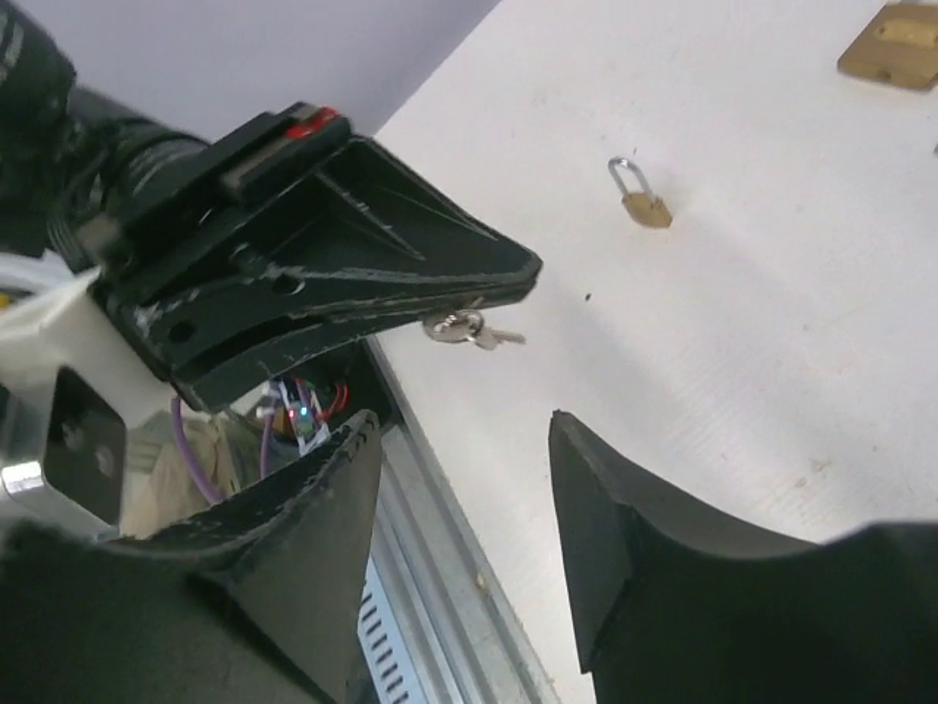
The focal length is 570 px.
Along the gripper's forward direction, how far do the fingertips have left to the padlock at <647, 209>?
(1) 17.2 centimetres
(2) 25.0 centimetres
(2) 25.0 centimetres
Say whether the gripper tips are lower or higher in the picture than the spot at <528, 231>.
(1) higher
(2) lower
(2) lower
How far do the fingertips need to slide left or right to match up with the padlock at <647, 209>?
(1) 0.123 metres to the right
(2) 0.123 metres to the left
(1) 0.123 metres to the right
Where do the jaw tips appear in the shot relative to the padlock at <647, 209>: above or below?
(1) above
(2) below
(2) below
